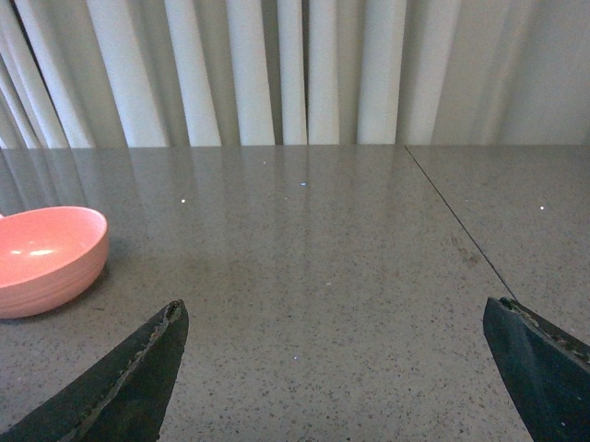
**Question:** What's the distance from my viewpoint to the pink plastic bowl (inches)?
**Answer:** 14.7 inches

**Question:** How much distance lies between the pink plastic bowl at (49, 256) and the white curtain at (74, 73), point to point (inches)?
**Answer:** 17.9 inches

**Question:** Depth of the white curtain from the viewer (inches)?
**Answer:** 26.3 inches

